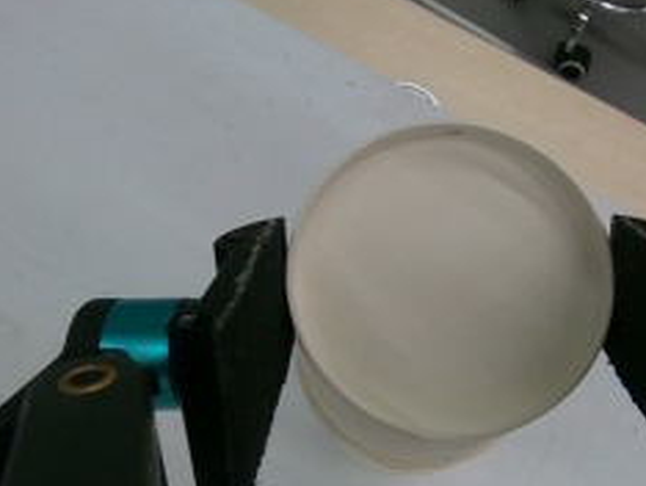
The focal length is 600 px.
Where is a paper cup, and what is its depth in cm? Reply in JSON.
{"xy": [451, 263], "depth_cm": 10.1}
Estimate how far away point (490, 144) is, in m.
0.103
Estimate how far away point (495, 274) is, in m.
0.100
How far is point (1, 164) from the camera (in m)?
0.342
